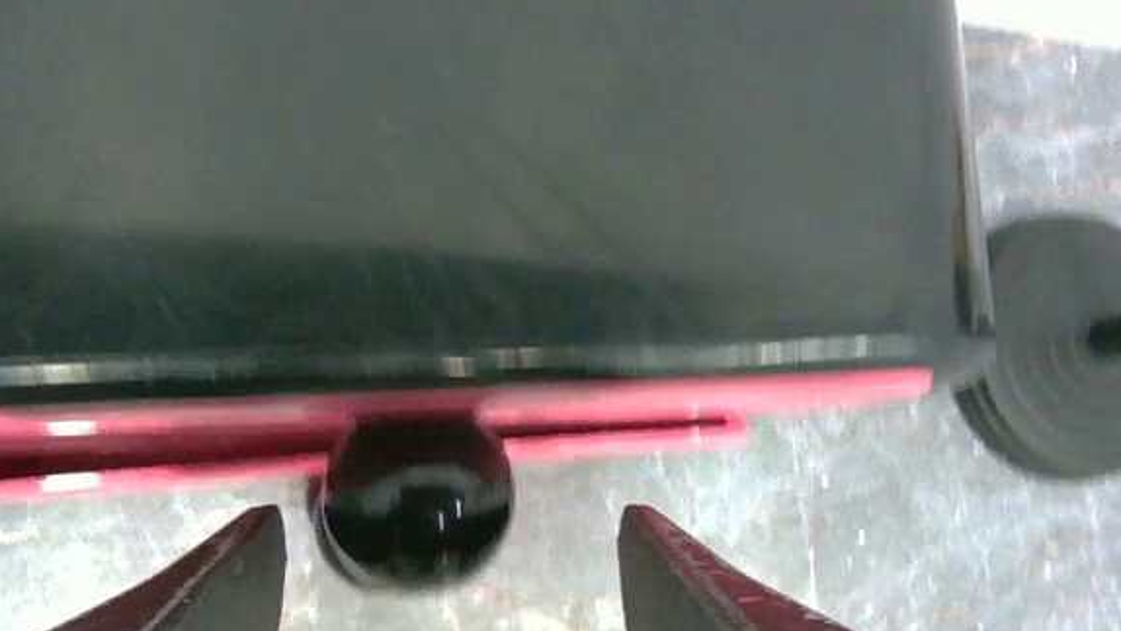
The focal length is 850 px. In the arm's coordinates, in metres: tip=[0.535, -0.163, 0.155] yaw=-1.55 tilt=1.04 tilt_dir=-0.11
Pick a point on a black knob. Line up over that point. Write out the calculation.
Black knob: pixel (416, 487)
Where the gripper would land: (451, 528)
Error right in the picture ≈ -0.010 m
Error up in the picture ≈ 0.005 m
Picture right, in the arm's axes = (cos(yaw), sin(yaw)) = (cos(-1.55), sin(-1.55)) = (0.021, -1.000)
Picture up, in the arm's axes = (-sin(yaw), cos(yaw)) = (1.000, 0.021)
Move = error right · picture right + error up · picture up = -0.010 · (0.021, -1.000) + 0.005 · (1.000, 0.021) = (0.005, 0.010) m
Target = tip + move = (0.535, -0.163) + (0.005, 0.010) = (0.540, -0.153) m
Distance to move = √(0.005² + 0.010²) = 0.011 m
Lined up before the move (within 0.02 m)? 0.011 < 0.02, so yes
